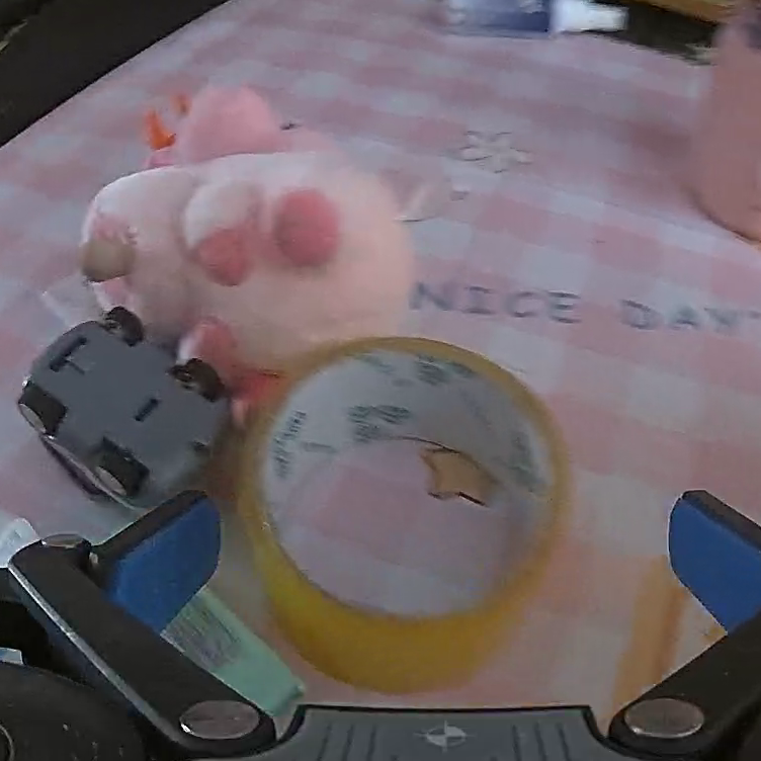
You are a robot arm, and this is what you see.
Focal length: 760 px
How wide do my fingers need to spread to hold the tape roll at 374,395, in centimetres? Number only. 7.9
